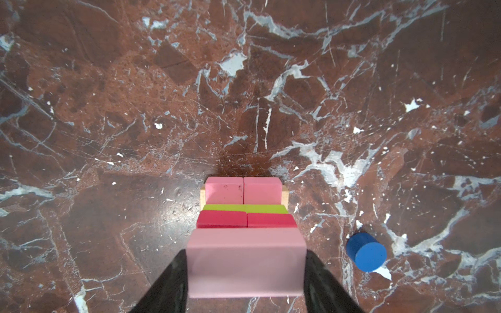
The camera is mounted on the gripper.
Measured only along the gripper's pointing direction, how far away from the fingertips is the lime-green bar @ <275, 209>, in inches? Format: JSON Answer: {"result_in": 1.4}
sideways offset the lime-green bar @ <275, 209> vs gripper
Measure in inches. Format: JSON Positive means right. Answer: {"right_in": 0.9}
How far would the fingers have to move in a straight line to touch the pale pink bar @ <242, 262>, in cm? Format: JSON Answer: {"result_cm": 0.6}
